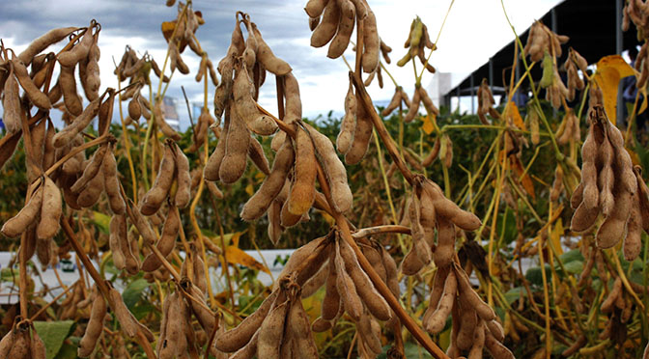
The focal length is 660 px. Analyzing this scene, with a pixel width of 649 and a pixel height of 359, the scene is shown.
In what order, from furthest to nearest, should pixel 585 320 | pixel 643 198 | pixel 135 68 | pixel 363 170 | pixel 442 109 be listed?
pixel 442 109 → pixel 363 170 → pixel 585 320 → pixel 135 68 → pixel 643 198

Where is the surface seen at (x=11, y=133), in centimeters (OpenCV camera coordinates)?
(-30, -4, 64)

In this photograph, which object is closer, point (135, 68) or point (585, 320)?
point (135, 68)

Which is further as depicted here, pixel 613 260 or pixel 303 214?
pixel 613 260

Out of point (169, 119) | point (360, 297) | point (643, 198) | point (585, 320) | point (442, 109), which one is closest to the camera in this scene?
point (360, 297)

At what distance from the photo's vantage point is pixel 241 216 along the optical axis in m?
0.49

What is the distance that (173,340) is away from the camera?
66 centimetres

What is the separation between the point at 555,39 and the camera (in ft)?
4.81

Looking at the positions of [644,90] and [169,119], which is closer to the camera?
[644,90]

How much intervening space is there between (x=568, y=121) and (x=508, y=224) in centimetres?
46

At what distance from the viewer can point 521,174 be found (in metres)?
1.62

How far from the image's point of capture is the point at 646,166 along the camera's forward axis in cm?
129

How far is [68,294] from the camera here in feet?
4.85

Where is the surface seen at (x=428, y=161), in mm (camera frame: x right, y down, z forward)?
(211, -36, 1337)

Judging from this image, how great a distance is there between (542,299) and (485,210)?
3.83 ft

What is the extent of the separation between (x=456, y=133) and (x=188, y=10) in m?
2.88

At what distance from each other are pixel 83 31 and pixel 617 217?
1.87 feet

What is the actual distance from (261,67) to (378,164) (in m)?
1.88

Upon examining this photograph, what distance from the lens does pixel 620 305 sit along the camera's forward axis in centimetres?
110

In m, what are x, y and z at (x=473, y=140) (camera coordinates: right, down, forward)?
(0.87, -0.23, 3.82)

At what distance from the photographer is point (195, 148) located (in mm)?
1273

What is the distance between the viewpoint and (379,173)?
2.52 m

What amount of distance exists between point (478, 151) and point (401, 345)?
2.61m
